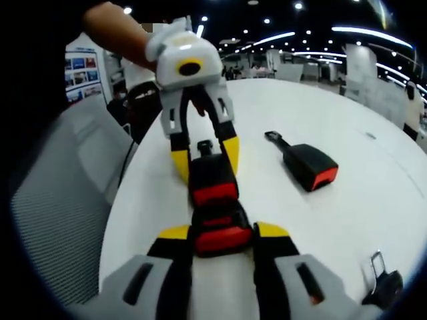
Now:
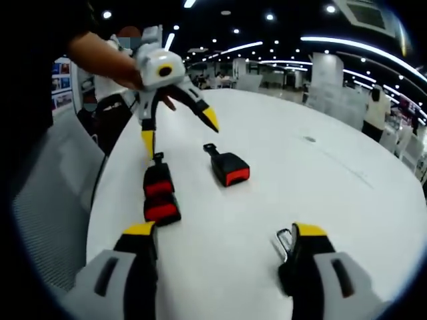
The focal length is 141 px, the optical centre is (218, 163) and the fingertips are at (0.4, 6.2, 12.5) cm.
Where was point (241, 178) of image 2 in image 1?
[327, 180]
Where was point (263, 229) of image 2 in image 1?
[359, 252]
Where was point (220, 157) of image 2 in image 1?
[294, 149]
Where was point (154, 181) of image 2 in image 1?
[207, 184]
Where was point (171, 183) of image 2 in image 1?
[234, 185]
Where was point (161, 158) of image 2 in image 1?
[209, 147]
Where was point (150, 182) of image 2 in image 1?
[200, 184]
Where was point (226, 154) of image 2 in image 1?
[301, 146]
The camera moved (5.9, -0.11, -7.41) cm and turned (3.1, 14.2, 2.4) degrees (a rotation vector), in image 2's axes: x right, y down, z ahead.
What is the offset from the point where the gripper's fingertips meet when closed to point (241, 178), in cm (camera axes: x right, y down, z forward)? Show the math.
In image 1: (327, 180)
Lens distortion: too large to triangulate
Estimated depth ≈ 23.5 cm
Right of the camera = (x - centre x) · depth / focal length = (241 - 218) · 23.5 / 141 = 3.8 cm
Down from the camera = (y - centre y) · depth / focal length = (178 - 163) · 23.5 / 141 = 2.5 cm
From the fingertips = (right, down, depth) - fingertips = (3.8, 2.5, 23.5) - (0.4, 6.2, 12.5) = (3.4, -3.7, 11.0) cm
Between the fingers? no
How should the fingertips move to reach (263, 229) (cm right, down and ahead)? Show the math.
In image 1: (359, 252)
Lens distortion: too large to triangulate
Estimated depth ≈ 16.5 cm
Right of the camera ≈ 5.9 cm
Down from the camera ≈ 8.7 cm
From the fingertips = (right, down, depth) - fingertips = (5.9, 8.7, 16.5) - (0.4, 6.2, 12.5) = (5.5, 2.5, 4.0) cm
Between the fingers? no
